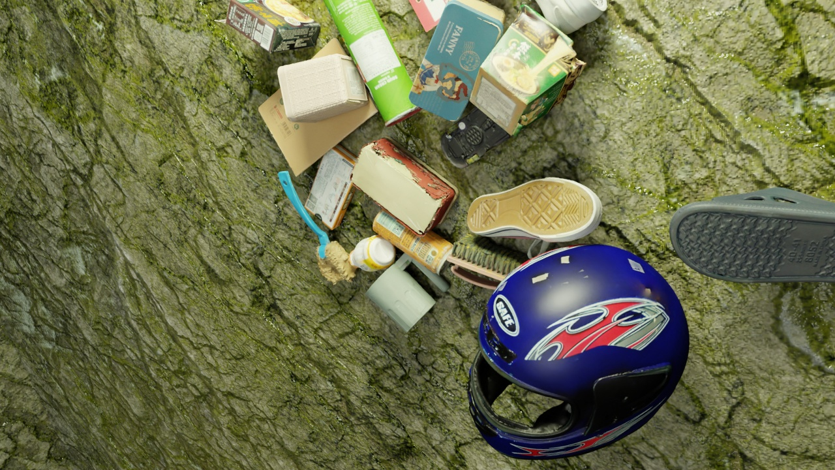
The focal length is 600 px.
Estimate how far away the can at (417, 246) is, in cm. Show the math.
Endpoints: (376, 213), (446, 260)
Real size ≈ 14.5 cm
Size in the image = √((446 − 376)² + (260 − 213)²) = 84 px
Depth = focal length × real size / size in the image = 600 × 14.5 / 84 = 103.6 cm
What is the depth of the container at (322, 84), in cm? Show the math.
Endpoints: (281, 97), (362, 79)
Real size ≈ 13.3 cm
Size in the image = √((362 − 281)² + (97 − 79)²) = 83 px
Depth = focal length × real size / size in the image = 600 × 13.3 / 83 = 96.1 cm
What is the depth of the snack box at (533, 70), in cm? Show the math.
Endpoints: (559, 29), (493, 121)
Real size ≈ 14.9 cm
Size in the image = √((559 − 493)² + (121 − 29)²) = 113 px
Depth = focal length × real size / size in the image = 600 × 14.9 / 113 = 79.1 cm
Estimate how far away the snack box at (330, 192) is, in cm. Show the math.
Endpoints: (348, 151), (322, 222)
Real size ≈ 13.8 cm
Size in the image = √((348 − 322)² + (222 − 151)²) = 76 px
Depth = focal length × real size / size in the image = 600 × 13.8 / 76 = 108.9 cm
